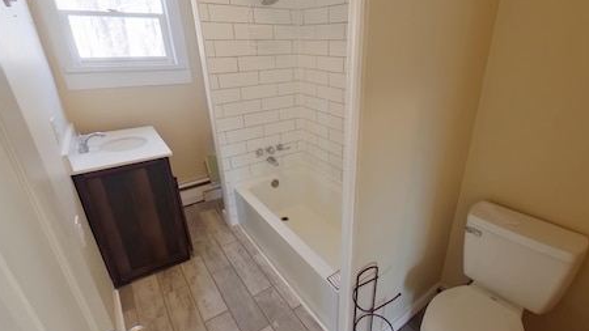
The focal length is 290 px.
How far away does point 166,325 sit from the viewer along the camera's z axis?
1.73 m

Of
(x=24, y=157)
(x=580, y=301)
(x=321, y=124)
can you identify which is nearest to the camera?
(x=24, y=157)

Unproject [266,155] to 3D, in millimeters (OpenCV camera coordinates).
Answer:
(-226, -93, 2570)

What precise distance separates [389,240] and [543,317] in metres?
0.87

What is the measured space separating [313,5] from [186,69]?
1.29m

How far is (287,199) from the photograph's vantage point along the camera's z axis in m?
2.68

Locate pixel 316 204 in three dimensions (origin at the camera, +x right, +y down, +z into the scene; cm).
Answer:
(22, 36, 260)

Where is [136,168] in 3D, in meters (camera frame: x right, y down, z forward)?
(-0.94, 0.02, 1.85)

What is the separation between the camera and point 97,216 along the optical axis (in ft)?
5.92

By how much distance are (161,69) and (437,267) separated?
2.65 metres

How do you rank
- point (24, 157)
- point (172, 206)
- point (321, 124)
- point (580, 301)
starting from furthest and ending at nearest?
point (321, 124) → point (172, 206) → point (580, 301) → point (24, 157)

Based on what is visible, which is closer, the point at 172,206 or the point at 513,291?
the point at 513,291

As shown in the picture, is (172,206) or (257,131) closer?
(172,206)

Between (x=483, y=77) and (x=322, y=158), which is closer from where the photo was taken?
(x=483, y=77)

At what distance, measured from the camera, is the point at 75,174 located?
5.51 feet

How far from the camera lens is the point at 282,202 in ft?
8.74

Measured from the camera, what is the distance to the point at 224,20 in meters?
2.04

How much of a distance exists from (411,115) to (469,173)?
613 mm

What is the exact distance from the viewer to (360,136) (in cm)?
96

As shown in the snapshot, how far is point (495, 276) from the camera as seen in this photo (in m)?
1.22

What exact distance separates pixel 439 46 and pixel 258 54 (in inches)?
59.2

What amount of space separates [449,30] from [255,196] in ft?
5.97

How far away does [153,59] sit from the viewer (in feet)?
8.51
